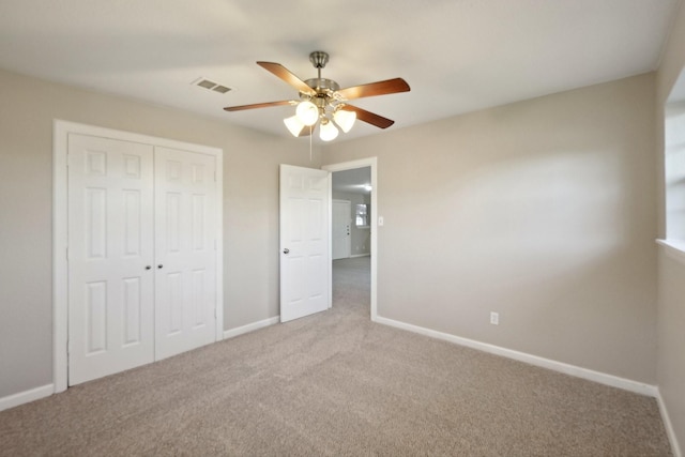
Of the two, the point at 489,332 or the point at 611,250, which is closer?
the point at 611,250

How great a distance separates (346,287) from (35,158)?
15.0ft

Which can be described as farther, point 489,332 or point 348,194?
point 348,194

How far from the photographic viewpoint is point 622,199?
233cm

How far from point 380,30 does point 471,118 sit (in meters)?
1.72

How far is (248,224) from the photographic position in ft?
11.8

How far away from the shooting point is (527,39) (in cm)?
184

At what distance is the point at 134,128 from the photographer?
8.96 ft

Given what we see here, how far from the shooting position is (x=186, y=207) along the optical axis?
3053 millimetres

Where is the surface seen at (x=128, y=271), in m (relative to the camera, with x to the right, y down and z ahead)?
(-1.90, 0.38, 2.69)

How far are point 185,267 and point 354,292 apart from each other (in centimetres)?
306

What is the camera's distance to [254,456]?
1.69 meters

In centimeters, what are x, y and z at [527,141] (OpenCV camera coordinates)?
(168, -79, 275)

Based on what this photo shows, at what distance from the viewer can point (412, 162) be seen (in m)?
3.53

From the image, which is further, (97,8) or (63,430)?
(63,430)

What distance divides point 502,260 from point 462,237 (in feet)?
1.43

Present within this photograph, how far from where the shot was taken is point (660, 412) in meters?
2.04

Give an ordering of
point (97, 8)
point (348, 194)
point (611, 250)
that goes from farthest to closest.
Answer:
point (348, 194) > point (611, 250) > point (97, 8)

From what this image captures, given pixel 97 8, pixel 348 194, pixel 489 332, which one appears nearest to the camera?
pixel 97 8

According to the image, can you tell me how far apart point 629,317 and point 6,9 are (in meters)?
4.40

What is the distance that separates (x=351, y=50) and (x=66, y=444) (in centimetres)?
295

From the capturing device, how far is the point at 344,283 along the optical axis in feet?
20.4

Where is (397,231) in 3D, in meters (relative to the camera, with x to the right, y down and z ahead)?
(0.67, 0.04, 3.67)
